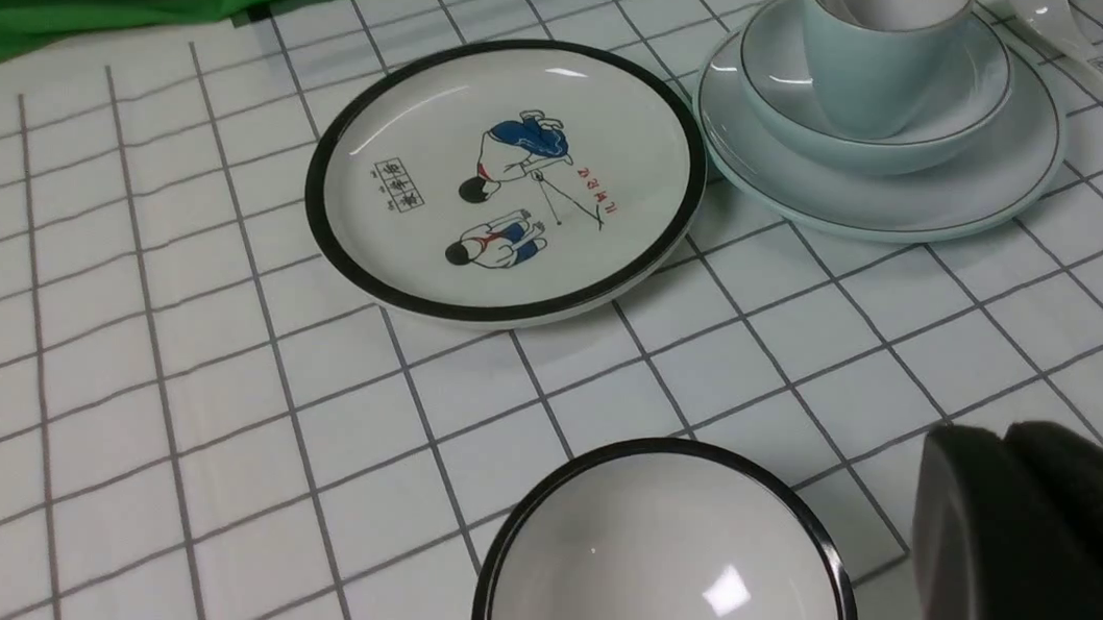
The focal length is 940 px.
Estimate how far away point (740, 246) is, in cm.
44.2
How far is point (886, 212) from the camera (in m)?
0.441
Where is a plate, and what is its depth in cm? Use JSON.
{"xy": [506, 178], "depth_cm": 46.6}
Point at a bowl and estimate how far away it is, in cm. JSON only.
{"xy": [658, 532], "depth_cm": 32.4}
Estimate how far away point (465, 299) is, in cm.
41.6
